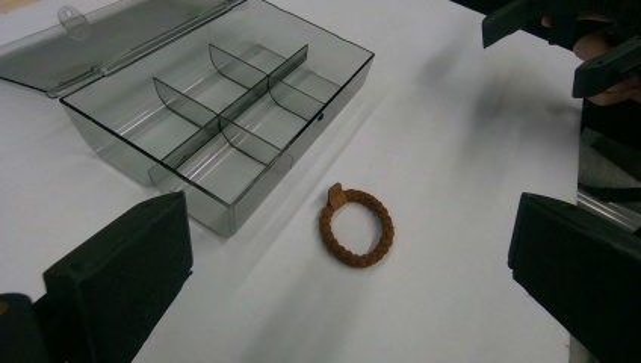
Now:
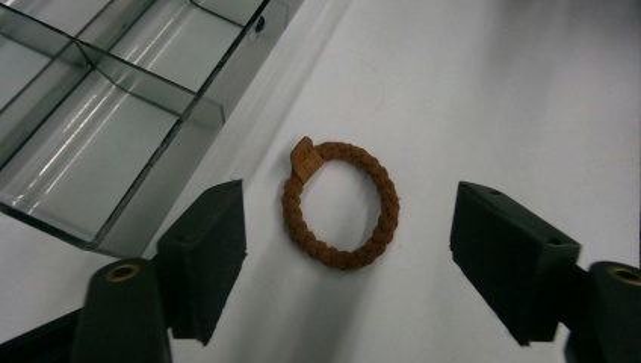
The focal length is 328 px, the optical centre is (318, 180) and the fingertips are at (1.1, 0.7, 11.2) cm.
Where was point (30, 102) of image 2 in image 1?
[188, 146]
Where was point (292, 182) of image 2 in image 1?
[327, 209]
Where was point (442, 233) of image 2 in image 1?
[422, 254]
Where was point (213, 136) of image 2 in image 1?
[280, 179]
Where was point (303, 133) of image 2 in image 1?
[336, 181]
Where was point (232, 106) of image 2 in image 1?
[295, 162]
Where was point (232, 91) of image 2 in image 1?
[298, 153]
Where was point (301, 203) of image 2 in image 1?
[331, 222]
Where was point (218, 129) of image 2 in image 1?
[284, 175]
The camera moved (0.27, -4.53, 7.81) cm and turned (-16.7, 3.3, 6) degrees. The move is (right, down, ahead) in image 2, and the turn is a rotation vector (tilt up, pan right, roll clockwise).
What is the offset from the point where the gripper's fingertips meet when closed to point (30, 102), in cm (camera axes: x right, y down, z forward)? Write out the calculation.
In image 1: (188, 146)
Lens distortion: small
With the camera's turn undone = (188, 146) rotated by (16.7, -3.3, -6) degrees = (147, 58)
Shift in x = 147 - 30 = 117 px
Pixels from centre = 147 - 318 = -171 px
Depth = (focal length * move right - pixels from centre * move ahead) / shift = (328 * 0.27 - (-171) * 7.81) / 117 = (88.56 - (-1335.51)) / 117 = 1424.07 / 117 = 12.2 cm
Right of the camera = (x - centre x) * depth / focal length = (30 - 318) * 12.2 / 328 = -10.7 cm
Down from the camera = (y - centre y) * depth / focal length = (102 - 180) * 12.2 / 328 = -2.9 cm
Offset = (right, down, depth) - fingertips = (-10.7, -2.9, 12.2) - (1.1, 0.7, 11.2) = (-11.8, -3.6, 1.0) cm
Between the fingers? no
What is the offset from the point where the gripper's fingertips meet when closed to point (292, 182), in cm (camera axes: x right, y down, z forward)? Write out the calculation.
In image 1: (327, 209)
Lens distortion: small
With the camera's turn undone = (327, 209) rotated by (16.7, -3.3, -6) degrees = (306, 112)
Shift in y = 112 - 182 = -70 px
Pixels from centre = 112 - 180 = -68 px
Depth = (focal length * move down - pixels from centre * move ahead) / shift = (328 * (-4.53) - (-68) * 7.81) / (-70) = (-1485.84 - (-531.08)) / (-70) = -954.76 / (-70) = 13.6 cm
Right of the camera = (x - centre x) * depth / focal length = (292 - 318) * 13.6 / 328 = -1.1 cm
Down from the camera = (y - centre y) * depth / focal length = (182 - 180) * 13.6 / 328 = 0.1 cm
Offset = (right, down, depth) - fingertips = (-1.1, 0.1, 13.6) - (1.1, 0.7, 11.2) = (-2.2, -0.6, 2.4) cm
Between the fingers? no
